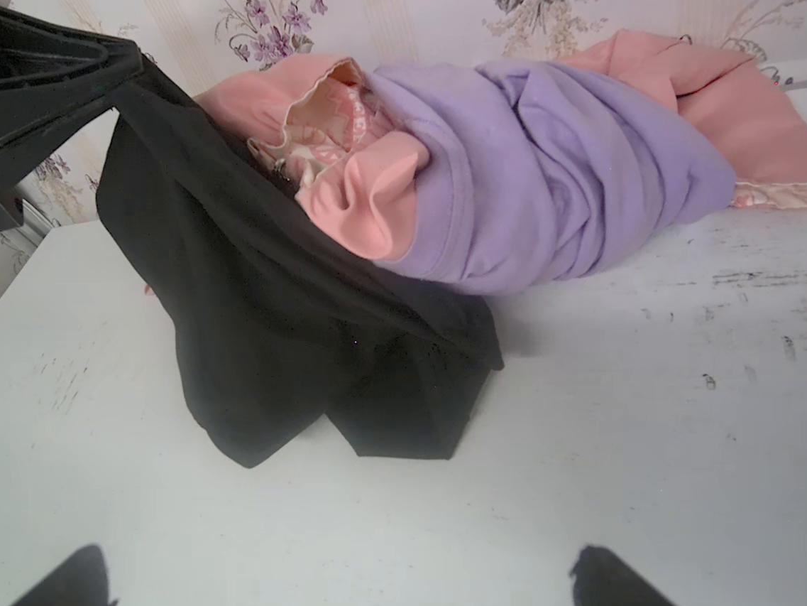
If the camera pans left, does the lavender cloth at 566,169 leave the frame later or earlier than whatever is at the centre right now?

Earlier

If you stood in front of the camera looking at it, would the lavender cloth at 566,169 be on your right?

No

